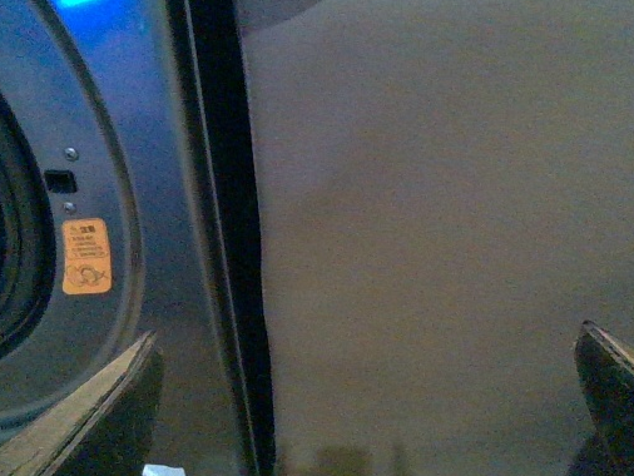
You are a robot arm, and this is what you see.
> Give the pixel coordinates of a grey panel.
(456, 233)
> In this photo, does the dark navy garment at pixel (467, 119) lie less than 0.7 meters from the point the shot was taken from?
There isn't a dark navy garment in this view.
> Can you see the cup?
No.
